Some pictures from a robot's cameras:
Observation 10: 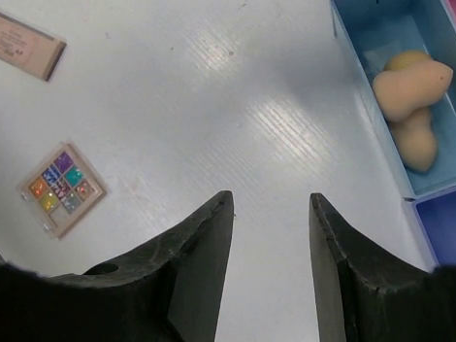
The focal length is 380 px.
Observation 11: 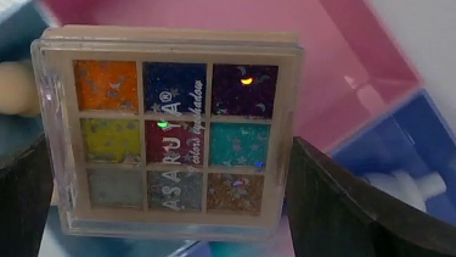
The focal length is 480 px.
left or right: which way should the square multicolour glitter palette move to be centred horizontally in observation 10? right
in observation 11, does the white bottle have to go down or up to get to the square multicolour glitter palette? up
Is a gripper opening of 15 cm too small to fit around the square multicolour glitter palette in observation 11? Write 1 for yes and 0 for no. 0
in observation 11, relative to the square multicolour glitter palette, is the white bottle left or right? right
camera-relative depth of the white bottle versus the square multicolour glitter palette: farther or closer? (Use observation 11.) farther
